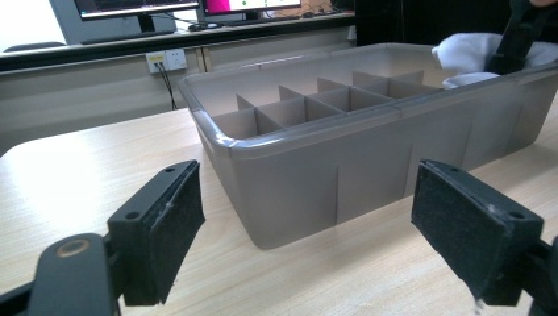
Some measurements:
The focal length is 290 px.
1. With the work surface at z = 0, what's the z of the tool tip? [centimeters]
7.7
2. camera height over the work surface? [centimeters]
13.6
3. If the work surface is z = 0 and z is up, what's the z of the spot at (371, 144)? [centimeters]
5.8
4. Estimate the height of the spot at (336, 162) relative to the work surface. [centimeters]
5.3
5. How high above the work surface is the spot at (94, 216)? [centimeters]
0.0
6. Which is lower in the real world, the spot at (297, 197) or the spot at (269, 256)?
spot at (269, 256)
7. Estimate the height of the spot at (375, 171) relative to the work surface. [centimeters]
3.7
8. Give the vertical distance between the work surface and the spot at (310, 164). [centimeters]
5.7
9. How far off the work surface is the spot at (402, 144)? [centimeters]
5.1
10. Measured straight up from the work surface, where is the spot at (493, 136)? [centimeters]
2.9
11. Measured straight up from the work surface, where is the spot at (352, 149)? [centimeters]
5.9
